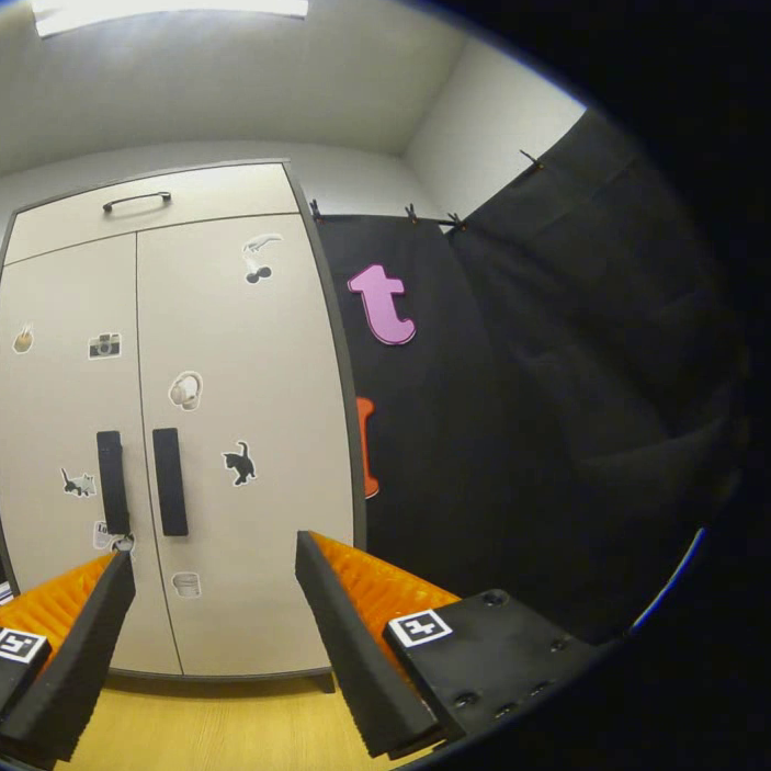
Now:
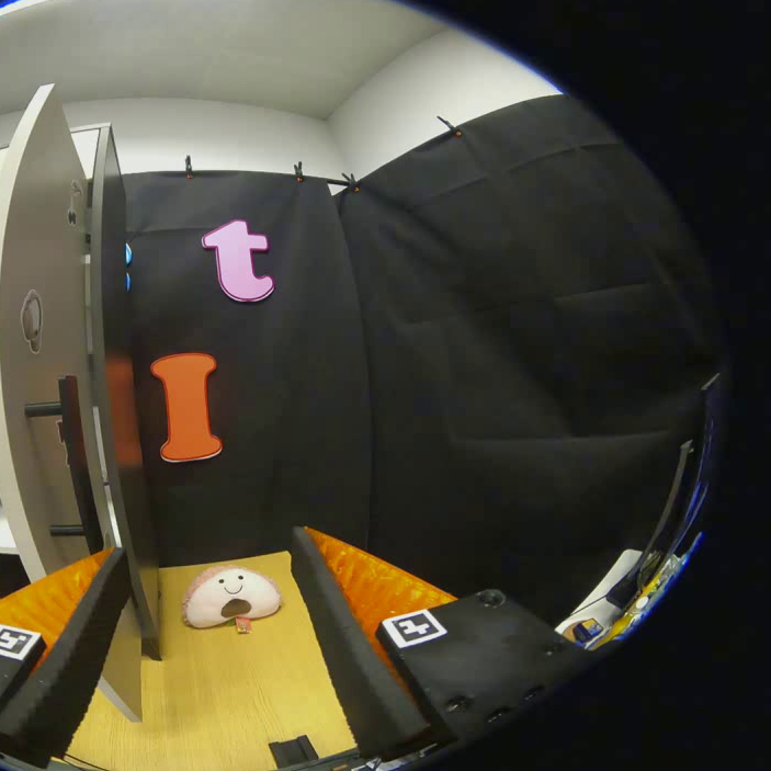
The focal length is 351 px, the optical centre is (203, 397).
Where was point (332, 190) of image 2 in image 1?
[443, 230]
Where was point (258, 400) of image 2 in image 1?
[412, 438]
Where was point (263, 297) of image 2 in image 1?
[408, 340]
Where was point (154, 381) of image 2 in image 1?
hidden
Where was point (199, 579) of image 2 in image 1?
hidden
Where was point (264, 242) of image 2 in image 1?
[401, 286]
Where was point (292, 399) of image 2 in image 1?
[441, 436]
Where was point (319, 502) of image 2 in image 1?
[462, 534]
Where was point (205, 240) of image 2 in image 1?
[350, 285]
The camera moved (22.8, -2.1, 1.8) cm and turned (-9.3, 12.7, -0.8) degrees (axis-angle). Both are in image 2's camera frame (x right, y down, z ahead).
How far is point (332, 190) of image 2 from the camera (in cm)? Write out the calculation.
Match in image 1: (443, 230)
Lens distortion: too large to triangulate
Estimated depth ≈ 96.0 cm
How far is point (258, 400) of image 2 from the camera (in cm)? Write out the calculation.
Match in image 1: (412, 438)
Lens distortion: too large to triangulate
Estimated depth ≈ 94.3 cm
